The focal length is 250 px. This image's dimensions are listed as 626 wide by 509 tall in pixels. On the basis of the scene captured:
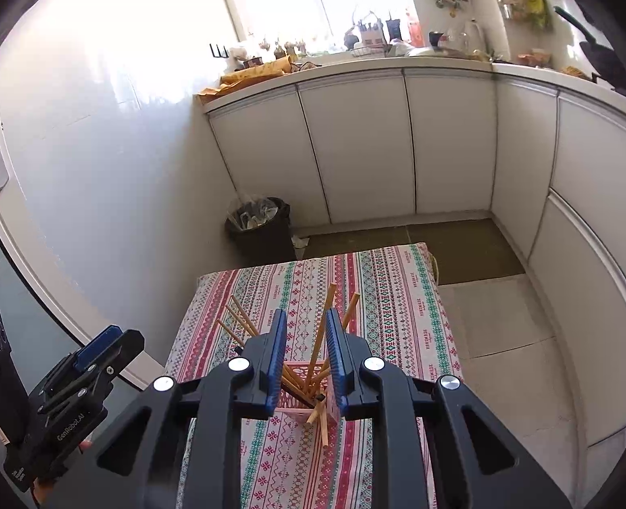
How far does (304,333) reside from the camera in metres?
0.47

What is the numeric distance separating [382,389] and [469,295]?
906 millimetres

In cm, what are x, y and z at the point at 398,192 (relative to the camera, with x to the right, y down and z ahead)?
(36.8, -26.9, 101.0)

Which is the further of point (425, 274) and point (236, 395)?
point (425, 274)

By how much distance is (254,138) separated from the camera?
36.41 inches

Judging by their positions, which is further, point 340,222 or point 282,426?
point 340,222

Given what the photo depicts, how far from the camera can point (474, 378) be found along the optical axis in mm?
553

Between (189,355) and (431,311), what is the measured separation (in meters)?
0.52

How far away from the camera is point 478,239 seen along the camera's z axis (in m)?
0.95

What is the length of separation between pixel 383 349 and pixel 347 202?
781mm

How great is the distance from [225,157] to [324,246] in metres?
0.61

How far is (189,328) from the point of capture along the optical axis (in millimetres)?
532

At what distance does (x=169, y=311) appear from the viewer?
641 millimetres

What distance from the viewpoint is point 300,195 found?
108.1 centimetres

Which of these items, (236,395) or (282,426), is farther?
(282,426)

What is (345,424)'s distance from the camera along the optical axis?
0.32 meters

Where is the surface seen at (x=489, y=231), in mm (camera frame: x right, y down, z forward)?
(848, -111, 971)

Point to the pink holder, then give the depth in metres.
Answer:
(306, 387), 0.317 metres
